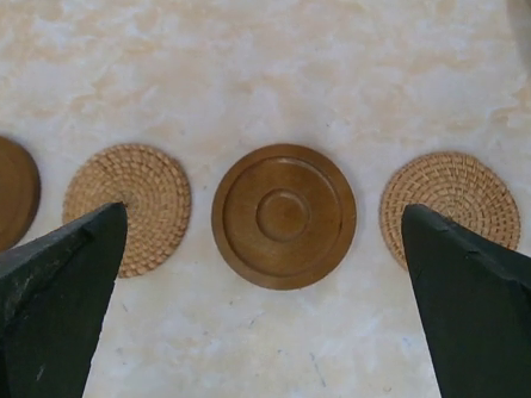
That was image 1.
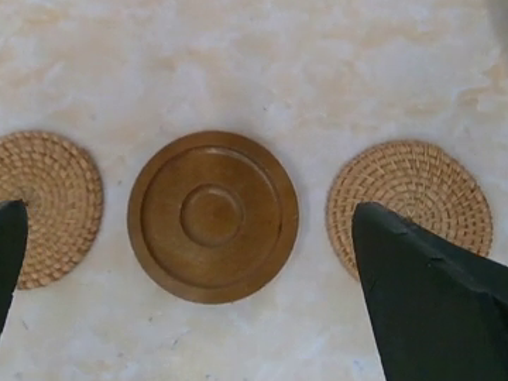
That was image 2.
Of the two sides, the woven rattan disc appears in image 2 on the left.
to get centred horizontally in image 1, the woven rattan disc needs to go right.
